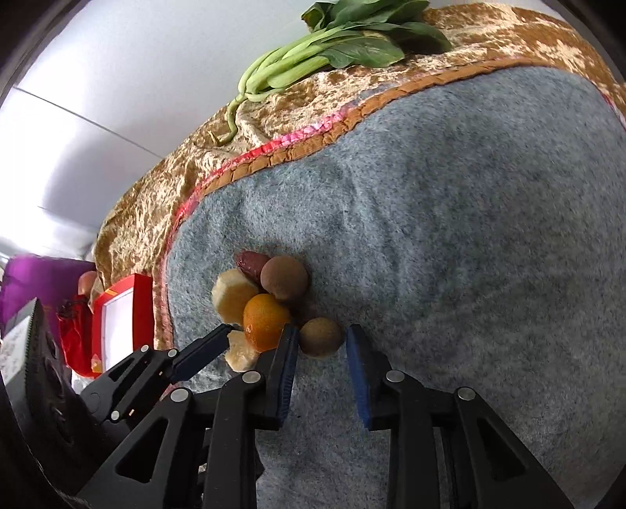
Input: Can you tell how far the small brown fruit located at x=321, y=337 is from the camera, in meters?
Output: Around 0.113m.
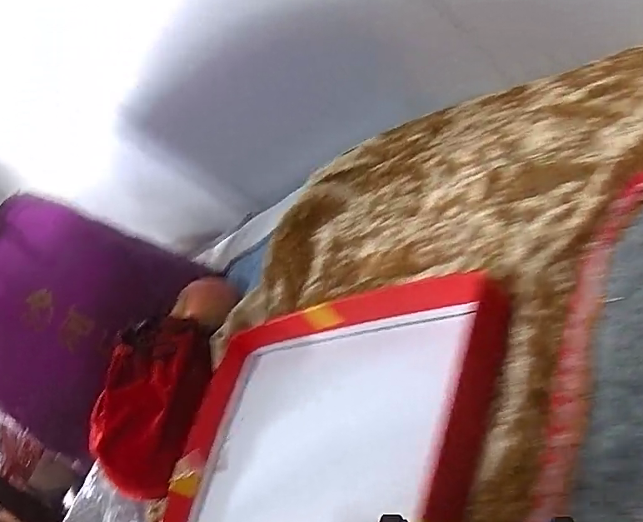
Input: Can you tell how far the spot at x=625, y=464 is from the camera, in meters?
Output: Around 0.140m.
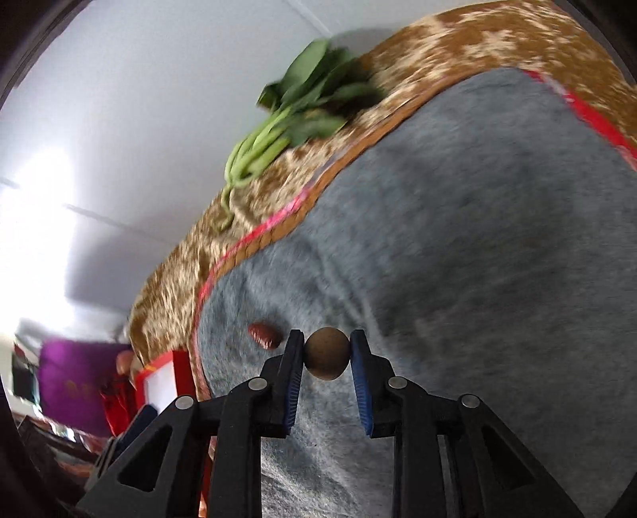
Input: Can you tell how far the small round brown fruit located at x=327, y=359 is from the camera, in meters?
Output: Around 0.104m.
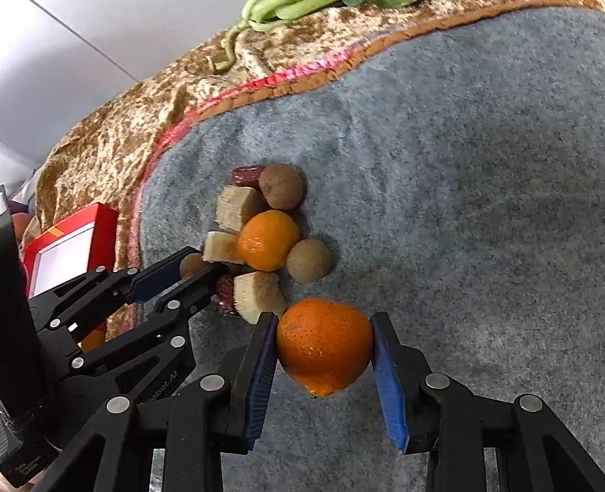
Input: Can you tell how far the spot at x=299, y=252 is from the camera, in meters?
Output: Around 0.161m.
